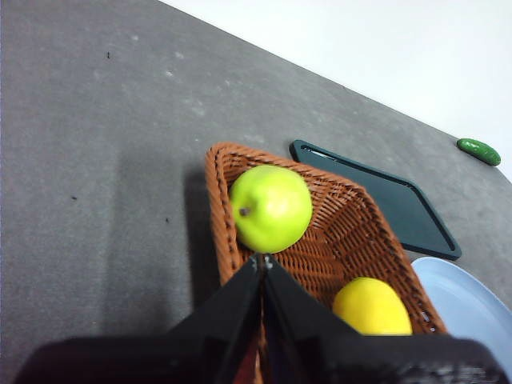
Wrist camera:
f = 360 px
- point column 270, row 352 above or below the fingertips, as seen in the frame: below
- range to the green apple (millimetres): 276
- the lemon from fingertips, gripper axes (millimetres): right by 79, then down by 102, then forward by 112
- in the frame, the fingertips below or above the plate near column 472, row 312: above
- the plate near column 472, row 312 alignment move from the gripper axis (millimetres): right by 263, then down by 228
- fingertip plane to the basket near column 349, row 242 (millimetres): 227
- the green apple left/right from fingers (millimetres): right by 7
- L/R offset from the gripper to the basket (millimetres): right by 92
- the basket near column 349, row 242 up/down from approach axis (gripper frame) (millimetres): down by 112
